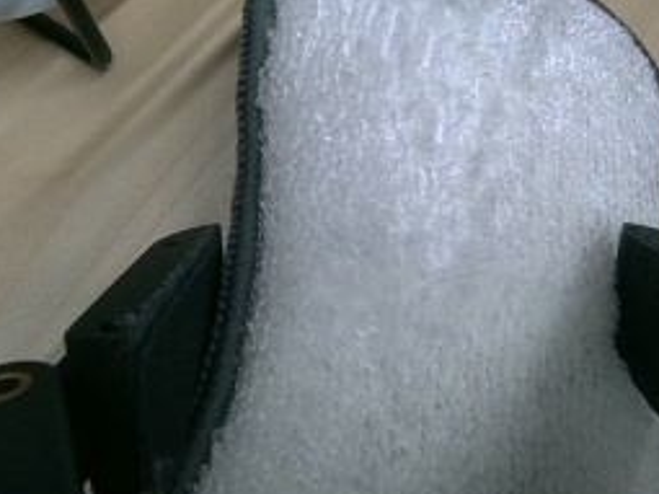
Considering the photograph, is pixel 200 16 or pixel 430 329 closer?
pixel 430 329

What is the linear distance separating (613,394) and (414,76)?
0.066m

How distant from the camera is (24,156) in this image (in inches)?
4.67

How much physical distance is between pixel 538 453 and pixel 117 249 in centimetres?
8.5

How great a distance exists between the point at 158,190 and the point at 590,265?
0.279 feet

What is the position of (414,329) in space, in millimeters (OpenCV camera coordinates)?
(14, 13, 89)

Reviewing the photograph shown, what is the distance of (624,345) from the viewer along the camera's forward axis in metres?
0.091

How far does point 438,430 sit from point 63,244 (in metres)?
0.079

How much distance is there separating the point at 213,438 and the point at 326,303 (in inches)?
0.99

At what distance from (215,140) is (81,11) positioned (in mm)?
34

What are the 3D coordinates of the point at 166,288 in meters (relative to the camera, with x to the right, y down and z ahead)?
(-0.021, 0.005, 0.074)

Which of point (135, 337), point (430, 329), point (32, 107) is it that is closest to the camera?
point (135, 337)

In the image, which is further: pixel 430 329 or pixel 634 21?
pixel 634 21

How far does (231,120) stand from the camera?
12.4cm

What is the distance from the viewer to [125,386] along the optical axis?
6.5cm

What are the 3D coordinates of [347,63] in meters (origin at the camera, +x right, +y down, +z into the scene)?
(0.004, -0.034, 0.104)

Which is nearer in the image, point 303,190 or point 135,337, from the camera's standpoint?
point 135,337

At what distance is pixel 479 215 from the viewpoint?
0.314 feet

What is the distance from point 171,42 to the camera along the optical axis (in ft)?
0.426

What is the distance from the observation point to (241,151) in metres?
0.098

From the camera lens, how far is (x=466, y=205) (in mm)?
96

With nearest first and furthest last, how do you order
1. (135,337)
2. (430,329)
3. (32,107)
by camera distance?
(135,337), (430,329), (32,107)

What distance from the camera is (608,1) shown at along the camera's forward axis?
14.2 centimetres
